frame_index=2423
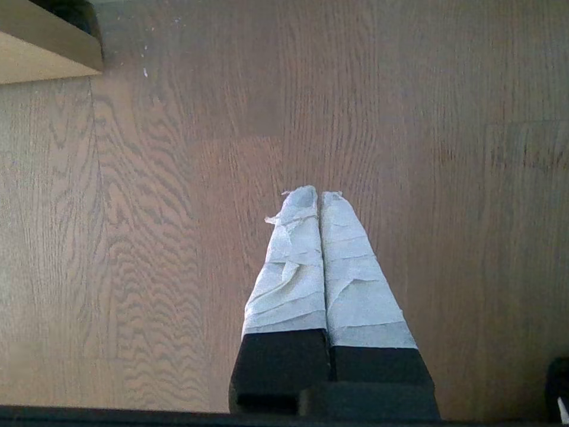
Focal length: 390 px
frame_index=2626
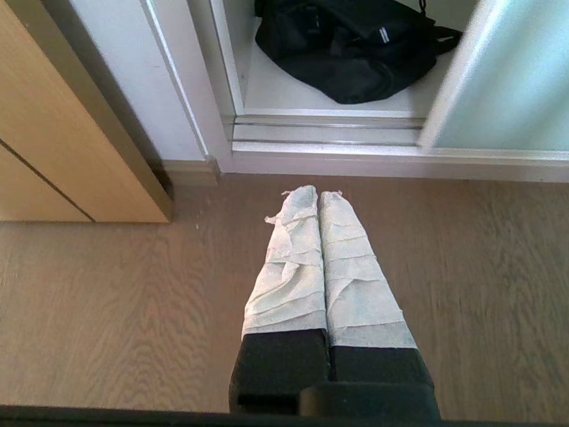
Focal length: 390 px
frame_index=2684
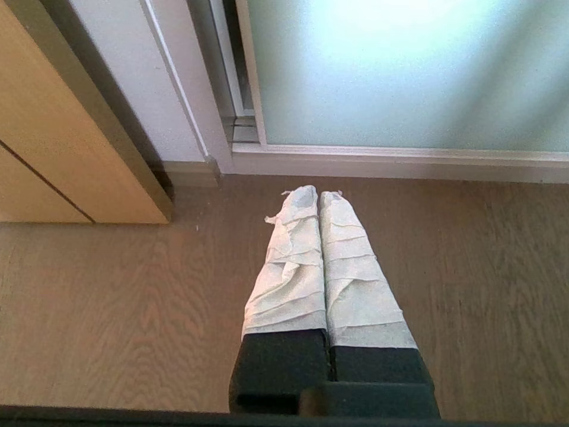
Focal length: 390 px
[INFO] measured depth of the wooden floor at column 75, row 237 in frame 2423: 22.6 inches
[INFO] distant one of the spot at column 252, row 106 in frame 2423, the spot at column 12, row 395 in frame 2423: the spot at column 12, row 395 in frame 2423
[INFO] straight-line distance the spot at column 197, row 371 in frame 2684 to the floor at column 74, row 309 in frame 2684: 10.8 inches
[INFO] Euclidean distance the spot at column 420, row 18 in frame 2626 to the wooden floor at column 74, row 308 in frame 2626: 36.2 inches
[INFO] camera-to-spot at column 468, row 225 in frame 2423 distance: 20.9 inches
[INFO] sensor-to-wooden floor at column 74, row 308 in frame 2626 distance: 28.6 inches
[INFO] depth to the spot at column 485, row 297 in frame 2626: 27.6 inches
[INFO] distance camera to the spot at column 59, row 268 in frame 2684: 30.0 inches
